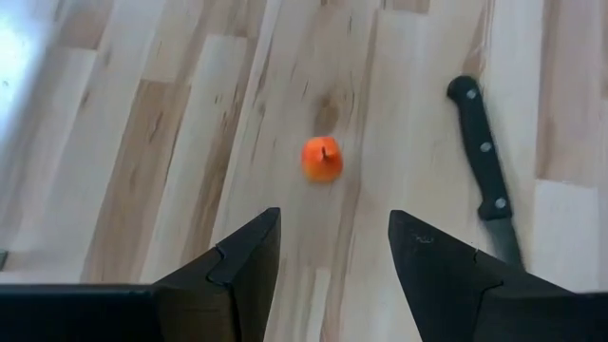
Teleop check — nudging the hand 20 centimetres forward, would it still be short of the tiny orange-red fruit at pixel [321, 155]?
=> No
